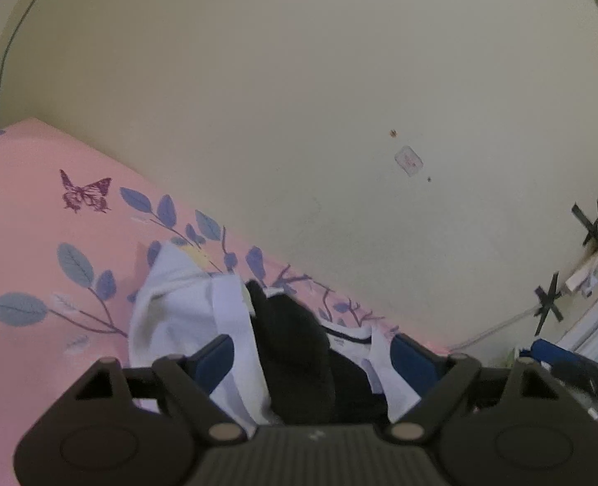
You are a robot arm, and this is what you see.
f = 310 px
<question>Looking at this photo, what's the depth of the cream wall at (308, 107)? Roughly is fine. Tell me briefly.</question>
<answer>Roughly 295 millimeters from the viewpoint.</answer>
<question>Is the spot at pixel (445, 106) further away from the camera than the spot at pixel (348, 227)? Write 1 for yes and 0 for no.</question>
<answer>0</answer>
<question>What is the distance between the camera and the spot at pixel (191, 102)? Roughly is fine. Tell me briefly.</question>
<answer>It's 283 millimeters away.</answer>
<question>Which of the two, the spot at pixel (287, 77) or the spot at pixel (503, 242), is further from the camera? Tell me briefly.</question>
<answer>That's the spot at pixel (503, 242).</answer>
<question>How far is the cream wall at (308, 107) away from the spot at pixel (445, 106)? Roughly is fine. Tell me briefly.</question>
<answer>They're about 152 millimeters apart.</answer>
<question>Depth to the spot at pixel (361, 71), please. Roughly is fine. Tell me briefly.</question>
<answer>It's 277 millimeters away.</answer>
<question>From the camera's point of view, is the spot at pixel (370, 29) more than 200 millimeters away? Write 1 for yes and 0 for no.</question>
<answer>1</answer>
